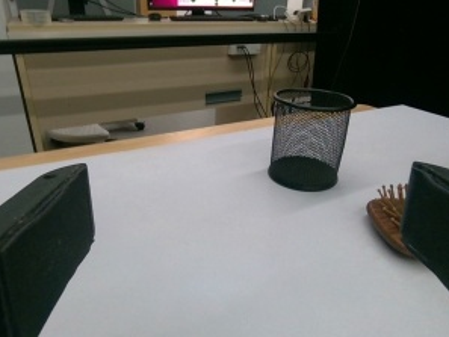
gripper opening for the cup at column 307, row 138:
8 centimeters
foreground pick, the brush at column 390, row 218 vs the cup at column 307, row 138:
The brush
